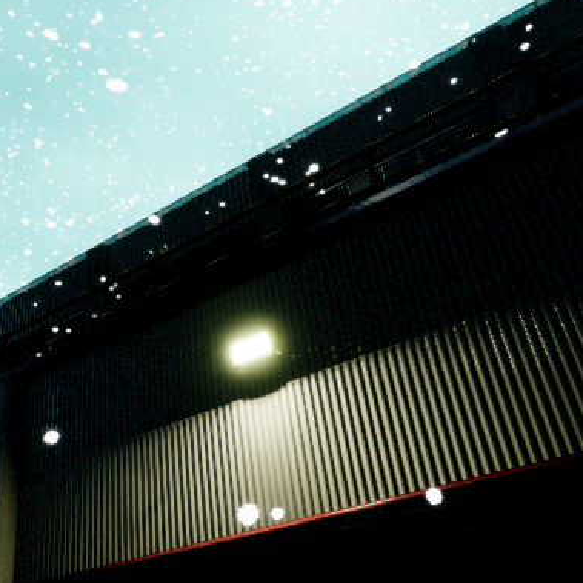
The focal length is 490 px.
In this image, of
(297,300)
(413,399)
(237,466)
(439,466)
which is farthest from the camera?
(297,300)

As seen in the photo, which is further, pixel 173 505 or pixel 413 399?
pixel 173 505

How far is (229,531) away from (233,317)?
204 cm

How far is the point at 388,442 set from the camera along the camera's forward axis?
379 cm

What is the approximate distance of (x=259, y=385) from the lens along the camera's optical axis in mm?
4660

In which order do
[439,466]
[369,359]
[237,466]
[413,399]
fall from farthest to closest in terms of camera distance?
[237,466] > [369,359] > [413,399] > [439,466]

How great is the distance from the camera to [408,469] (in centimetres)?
363

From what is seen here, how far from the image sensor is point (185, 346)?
210 inches

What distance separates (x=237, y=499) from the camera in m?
4.34

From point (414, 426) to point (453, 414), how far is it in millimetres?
320

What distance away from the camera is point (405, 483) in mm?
3605

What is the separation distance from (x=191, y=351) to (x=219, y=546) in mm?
1951

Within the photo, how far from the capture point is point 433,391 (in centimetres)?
375

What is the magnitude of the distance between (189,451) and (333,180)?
12297mm

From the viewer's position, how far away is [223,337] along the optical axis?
5.11 m

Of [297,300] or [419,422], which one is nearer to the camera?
[419,422]

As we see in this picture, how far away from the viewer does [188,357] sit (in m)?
5.27

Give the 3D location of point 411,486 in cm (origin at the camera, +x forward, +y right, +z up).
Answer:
(357, 92, -149)

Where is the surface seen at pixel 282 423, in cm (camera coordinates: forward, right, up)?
(437, -8, -120)

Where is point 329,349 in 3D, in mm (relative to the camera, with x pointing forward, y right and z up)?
(4386, 353, -534)

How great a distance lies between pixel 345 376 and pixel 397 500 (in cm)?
112

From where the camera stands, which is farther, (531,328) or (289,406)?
(289,406)

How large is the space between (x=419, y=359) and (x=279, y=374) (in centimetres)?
136
